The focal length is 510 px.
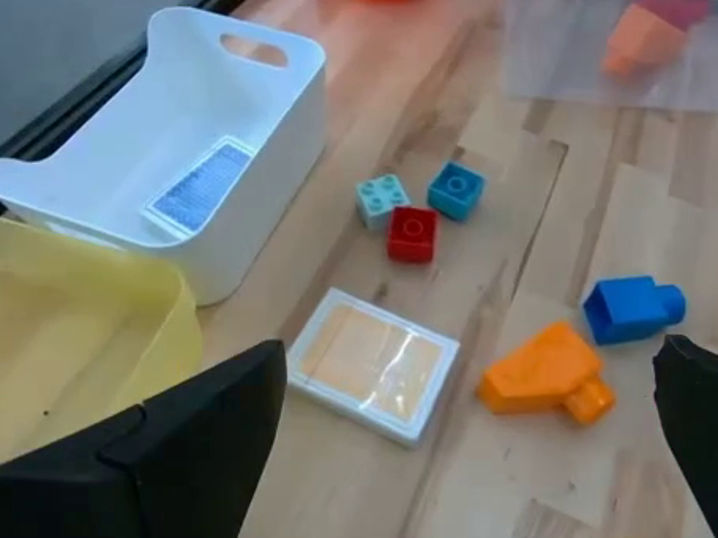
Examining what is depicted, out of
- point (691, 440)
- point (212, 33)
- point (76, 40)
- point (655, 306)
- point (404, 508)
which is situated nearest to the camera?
point (691, 440)

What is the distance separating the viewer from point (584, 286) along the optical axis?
345mm

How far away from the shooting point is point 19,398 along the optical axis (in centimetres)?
32.2

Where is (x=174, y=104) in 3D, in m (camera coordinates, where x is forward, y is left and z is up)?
(0.423, 0.144, 0.130)

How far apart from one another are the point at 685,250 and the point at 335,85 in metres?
0.325

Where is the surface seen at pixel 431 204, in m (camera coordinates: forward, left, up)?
(0.377, -0.055, 0.048)

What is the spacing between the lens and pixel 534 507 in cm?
27.2

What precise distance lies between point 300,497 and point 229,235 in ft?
0.507

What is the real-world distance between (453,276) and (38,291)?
27.5 centimetres

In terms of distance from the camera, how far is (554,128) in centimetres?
43.0

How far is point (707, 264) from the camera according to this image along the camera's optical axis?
13.74 inches

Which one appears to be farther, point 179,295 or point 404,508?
point 179,295

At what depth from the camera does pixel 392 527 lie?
27.3 cm

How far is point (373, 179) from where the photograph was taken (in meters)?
0.378

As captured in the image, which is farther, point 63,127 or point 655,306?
point 63,127

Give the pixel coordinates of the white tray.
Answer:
[253, 115]

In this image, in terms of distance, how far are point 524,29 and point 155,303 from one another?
1.135 ft

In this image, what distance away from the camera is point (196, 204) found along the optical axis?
370mm
